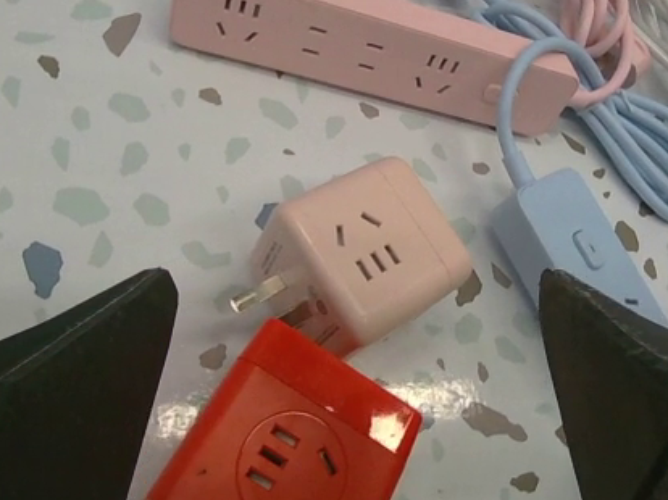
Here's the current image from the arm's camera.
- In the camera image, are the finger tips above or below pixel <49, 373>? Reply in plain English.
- In the camera image, the finger tips are above pixel <49, 373>.
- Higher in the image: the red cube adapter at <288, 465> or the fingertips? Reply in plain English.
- In the image, the fingertips appear higher than the red cube adapter at <288, 465>.
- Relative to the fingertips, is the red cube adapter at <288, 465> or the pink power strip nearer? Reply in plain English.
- The red cube adapter is the closer one.
